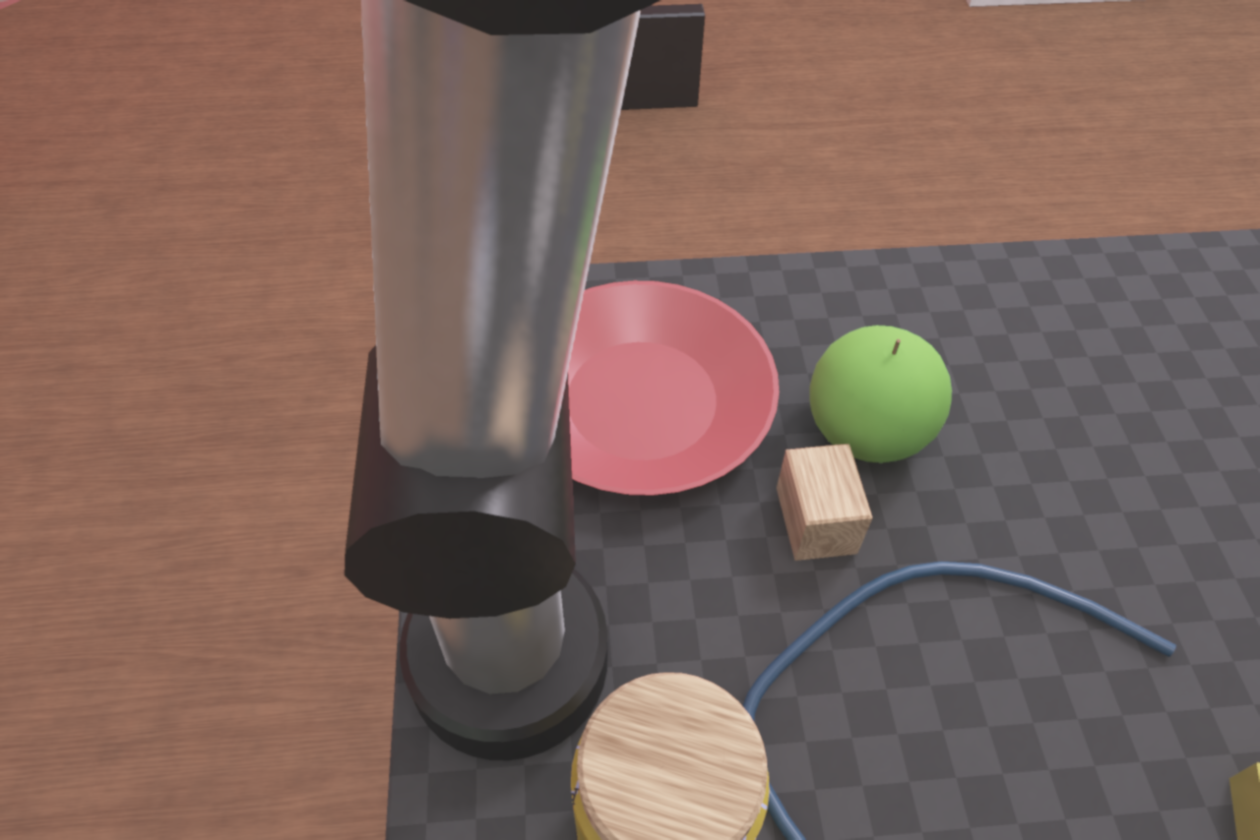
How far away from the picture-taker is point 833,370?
518mm

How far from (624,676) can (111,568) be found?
1293 mm

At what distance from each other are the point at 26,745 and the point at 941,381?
4.495ft

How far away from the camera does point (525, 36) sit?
6.90 inches

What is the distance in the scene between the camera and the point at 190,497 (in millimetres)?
1566

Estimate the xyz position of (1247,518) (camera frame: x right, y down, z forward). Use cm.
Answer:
(34.2, 5.5, 53.4)

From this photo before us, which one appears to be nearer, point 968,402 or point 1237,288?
point 968,402

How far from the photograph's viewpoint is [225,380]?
1.710 meters

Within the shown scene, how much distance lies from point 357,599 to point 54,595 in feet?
1.503

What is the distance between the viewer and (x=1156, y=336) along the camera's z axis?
613 millimetres

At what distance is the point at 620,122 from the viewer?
2.155 meters

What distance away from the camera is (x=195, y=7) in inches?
94.79

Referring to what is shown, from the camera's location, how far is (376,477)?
0.298 metres

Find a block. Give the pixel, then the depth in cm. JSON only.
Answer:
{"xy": [823, 502], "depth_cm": 49.0}

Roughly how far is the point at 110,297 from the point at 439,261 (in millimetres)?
1867

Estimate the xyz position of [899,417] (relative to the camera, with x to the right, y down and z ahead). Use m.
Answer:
(0.140, -0.001, 0.502)

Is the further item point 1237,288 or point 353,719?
point 353,719

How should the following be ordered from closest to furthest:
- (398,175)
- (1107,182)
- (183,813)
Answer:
(398,175) < (183,813) < (1107,182)
